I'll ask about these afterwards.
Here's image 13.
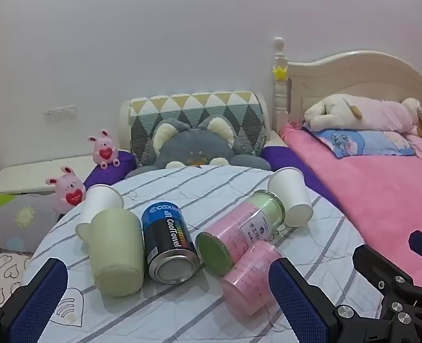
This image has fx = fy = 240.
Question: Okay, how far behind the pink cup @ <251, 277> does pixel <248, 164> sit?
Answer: Pixel <248, 164> is 29.7 inches farther back.

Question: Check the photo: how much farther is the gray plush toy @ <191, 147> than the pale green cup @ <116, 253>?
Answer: Roughly 29.7 inches farther from the camera.

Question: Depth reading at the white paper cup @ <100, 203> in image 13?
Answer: The camera is 13.9 inches from the white paper cup @ <100, 203> in image 13.

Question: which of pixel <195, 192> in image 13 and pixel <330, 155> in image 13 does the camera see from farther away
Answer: Pixel <330, 155> in image 13 is the more distant one.

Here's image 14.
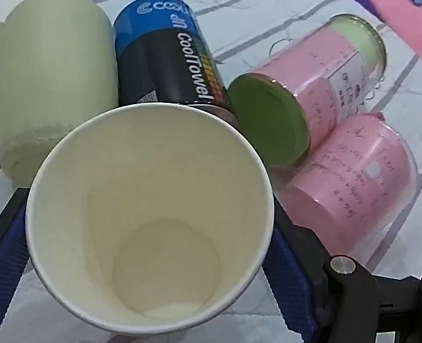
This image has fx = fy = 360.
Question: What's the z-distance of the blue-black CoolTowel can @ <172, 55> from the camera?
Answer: Its depth is about 7.4 inches.

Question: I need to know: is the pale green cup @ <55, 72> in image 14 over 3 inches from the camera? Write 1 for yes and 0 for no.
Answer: 1

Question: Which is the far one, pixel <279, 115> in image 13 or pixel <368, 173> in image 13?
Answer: Pixel <279, 115> in image 13, I'd say.

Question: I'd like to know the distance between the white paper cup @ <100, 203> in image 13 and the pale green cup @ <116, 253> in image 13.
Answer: About 5.0 inches, straight-line.

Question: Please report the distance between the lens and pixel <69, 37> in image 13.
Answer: Roughly 40.6 inches.

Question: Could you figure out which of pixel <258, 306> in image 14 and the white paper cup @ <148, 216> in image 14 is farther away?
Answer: It would be pixel <258, 306> in image 14.

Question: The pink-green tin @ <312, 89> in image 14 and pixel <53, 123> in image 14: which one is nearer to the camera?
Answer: Looks like pixel <53, 123> in image 14.

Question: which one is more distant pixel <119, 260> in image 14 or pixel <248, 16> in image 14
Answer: Pixel <248, 16> in image 14 is more distant.

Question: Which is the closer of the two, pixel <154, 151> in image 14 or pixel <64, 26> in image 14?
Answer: Pixel <154, 151> in image 14 sits closer.

